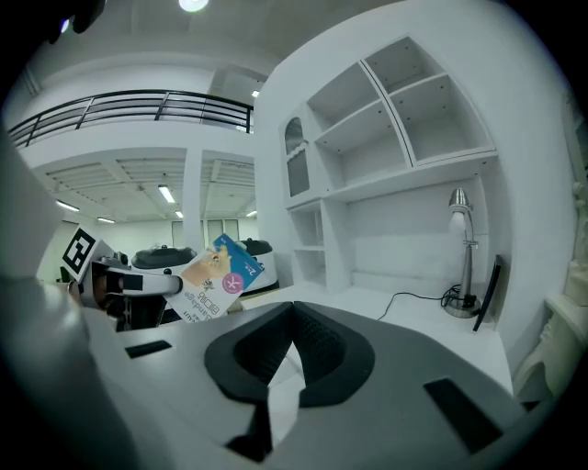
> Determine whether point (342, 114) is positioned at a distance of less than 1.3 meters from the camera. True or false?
true
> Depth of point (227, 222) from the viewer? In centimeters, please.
382.4 centimeters
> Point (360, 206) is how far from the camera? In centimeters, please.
73.5 centimeters
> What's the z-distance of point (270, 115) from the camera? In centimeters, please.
145.4 centimeters
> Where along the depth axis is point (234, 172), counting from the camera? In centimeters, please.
256.1 centimeters
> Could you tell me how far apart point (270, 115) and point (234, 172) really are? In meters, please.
1.452 meters
